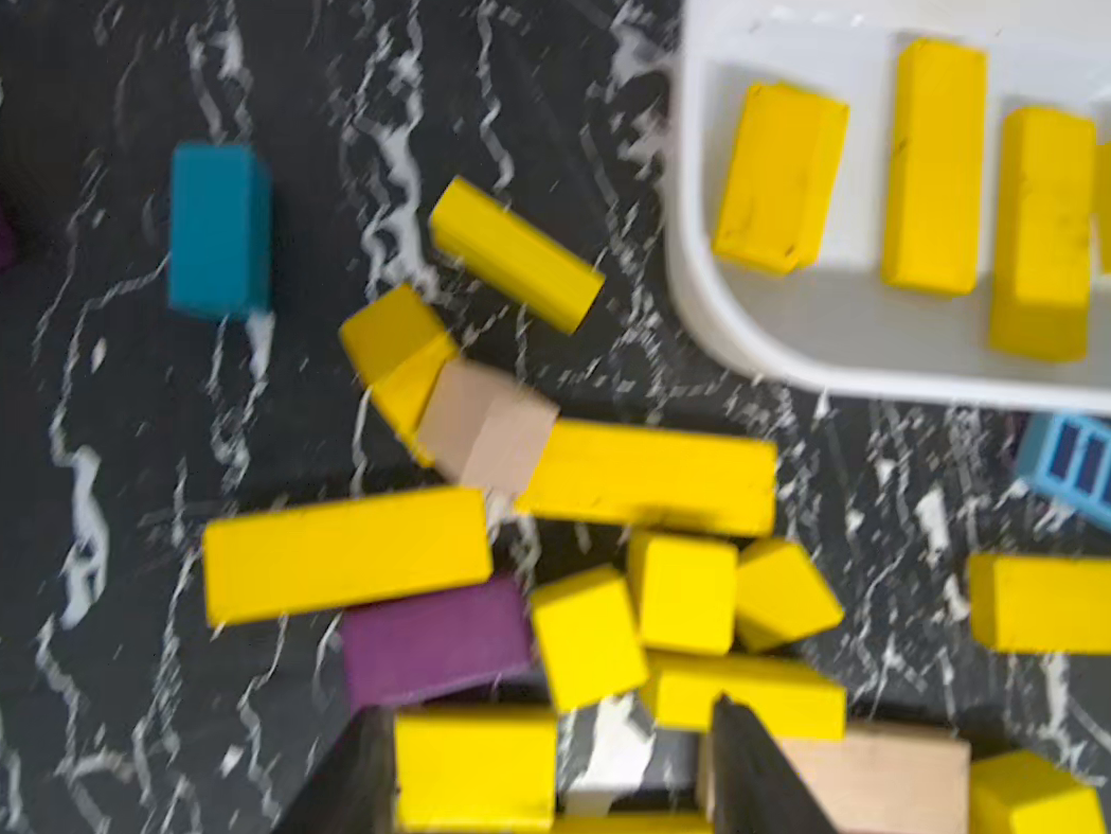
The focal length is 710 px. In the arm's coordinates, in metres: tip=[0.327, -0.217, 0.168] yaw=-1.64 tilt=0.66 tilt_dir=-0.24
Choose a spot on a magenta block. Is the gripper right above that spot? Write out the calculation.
Magenta block: at (427, 645)
Where the gripper would land: (502, 587)
Offset right in the picture ≈ -0.024 m
Offset up in the picture ≈ -0.017 m
Picture right, in the arm's axes = (cos(yaw), sin(yaw)) = (cos(-1.64), sin(-1.64)) = (-0.069, -0.998)
Picture up, in the arm's axes = (-sin(yaw), cos(yaw)) = (0.998, -0.069)
Move = offset right × picture right + offset up × picture up = -0.024 × (-0.069, -0.998) + (-0.017) × (0.998, -0.069) = (-0.015, 0.025) m
Target = tip + move = (0.327, -0.217) + (-0.015, 0.025) = (0.312, -0.192) m
Distance to move = √((-0.015)² + 0.025²) = 0.029 m
Lined up (within 0.02 m)? 0.029 ≥ 0.02, so no
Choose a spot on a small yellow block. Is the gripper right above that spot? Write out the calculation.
Small yellow block: at (787, 138)
Where the gripper would land: (502, 587)
Offset right in the picture ≈ 0.096 m
Offset up in the picture ≈ 0.141 m
Picture right, in the arm's axes = (cos(yaw), sin(yaw)) = (cos(-1.64), sin(-1.64)) = (-0.069, -0.998)
Picture up, in the arm's axes = (-sin(yaw), cos(yaw)) = (0.998, -0.069)
Move = offset right × picture right + offset up × picture up = 0.096 × (-0.069, -0.998) + 0.141 × (0.998, -0.069) = (0.134, -0.106) m
Target = tip + move = (0.327, -0.217) + (0.134, -0.106) = (0.461, -0.323) m
Distance to move = √(0.134² + (-0.106)²) = 0.171 m
Lined up (within 0.02 m)? 0.171 ≥ 0.02, so no
